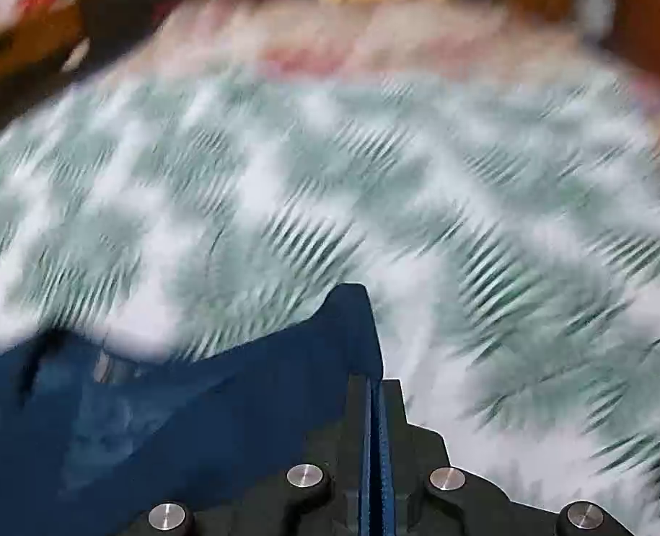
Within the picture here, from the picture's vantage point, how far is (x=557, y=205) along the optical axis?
14.20 inches

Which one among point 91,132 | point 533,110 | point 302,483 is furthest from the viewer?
point 91,132

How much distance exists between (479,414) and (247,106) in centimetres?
54.9

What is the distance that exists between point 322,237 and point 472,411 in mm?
189

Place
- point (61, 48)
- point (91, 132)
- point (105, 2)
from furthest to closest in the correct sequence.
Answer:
point (61, 48) → point (105, 2) → point (91, 132)

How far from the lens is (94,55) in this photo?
3.630ft

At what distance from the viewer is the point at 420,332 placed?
0.893ft

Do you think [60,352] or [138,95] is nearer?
[60,352]

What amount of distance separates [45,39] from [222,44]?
892 mm

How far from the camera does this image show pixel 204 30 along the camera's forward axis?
1241mm

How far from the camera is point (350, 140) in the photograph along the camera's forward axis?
501 millimetres

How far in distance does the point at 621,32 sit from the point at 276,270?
140.9 centimetres

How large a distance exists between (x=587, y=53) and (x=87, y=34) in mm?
1342

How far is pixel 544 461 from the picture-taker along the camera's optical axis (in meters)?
0.198

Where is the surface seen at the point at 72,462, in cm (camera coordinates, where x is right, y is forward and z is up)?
(-14.7, 20.2, -10.7)

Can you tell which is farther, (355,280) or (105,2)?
(105,2)

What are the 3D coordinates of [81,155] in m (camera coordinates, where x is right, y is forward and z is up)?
(-0.359, 0.551, 0.160)

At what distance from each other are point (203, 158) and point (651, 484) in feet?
1.703

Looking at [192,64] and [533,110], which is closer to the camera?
[533,110]

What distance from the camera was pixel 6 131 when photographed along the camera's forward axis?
0.744 meters

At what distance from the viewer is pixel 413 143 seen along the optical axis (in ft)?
1.576

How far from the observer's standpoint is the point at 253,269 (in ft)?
1.109

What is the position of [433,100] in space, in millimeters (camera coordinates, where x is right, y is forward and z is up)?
(143, 587, 239)
